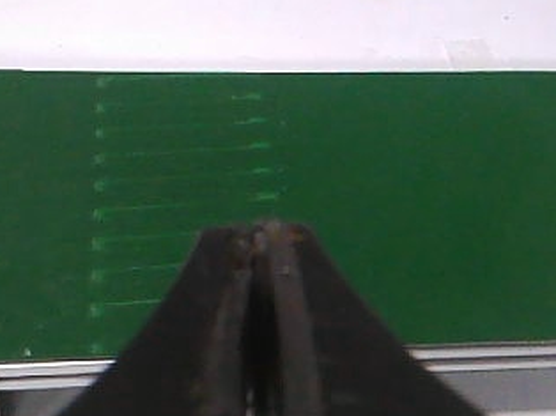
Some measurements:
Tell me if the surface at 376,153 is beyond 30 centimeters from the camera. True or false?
true
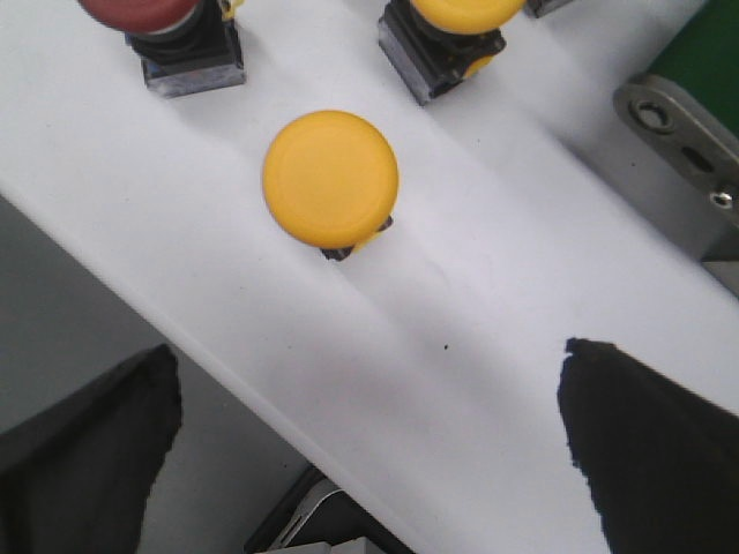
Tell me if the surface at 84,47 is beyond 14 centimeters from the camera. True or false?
true
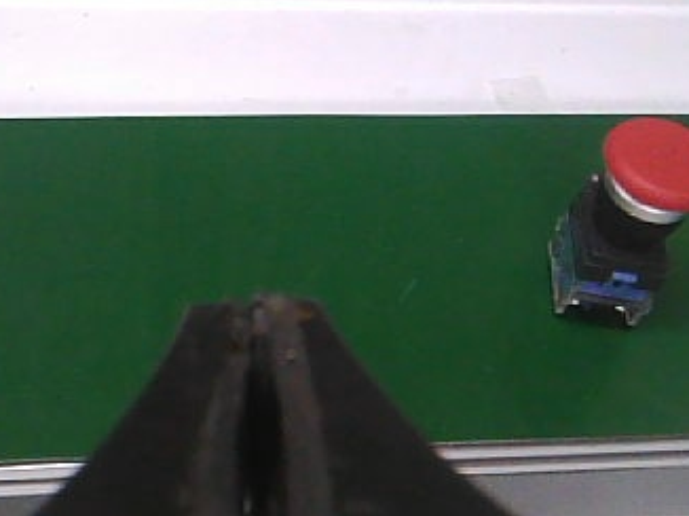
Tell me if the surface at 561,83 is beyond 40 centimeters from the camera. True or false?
true
